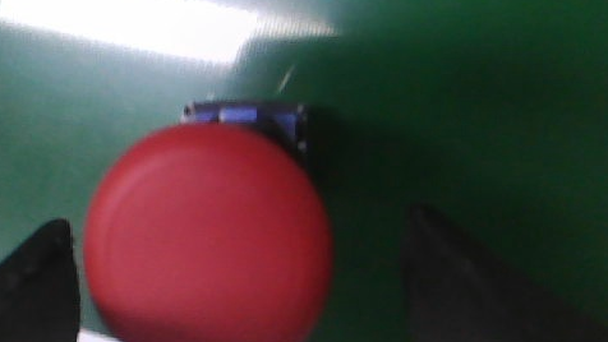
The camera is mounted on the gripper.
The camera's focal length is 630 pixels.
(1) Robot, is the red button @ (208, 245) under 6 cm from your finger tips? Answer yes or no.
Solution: yes
